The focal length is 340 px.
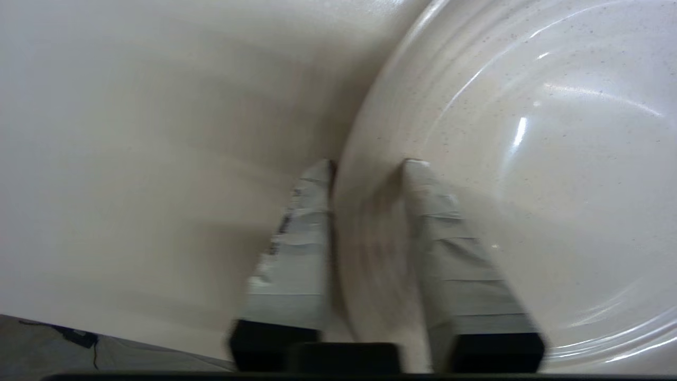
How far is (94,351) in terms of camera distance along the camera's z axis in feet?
4.435

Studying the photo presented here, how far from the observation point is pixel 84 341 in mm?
1321

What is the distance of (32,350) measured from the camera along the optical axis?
1.348 meters

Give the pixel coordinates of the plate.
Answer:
(529,159)

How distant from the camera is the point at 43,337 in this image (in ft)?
4.295
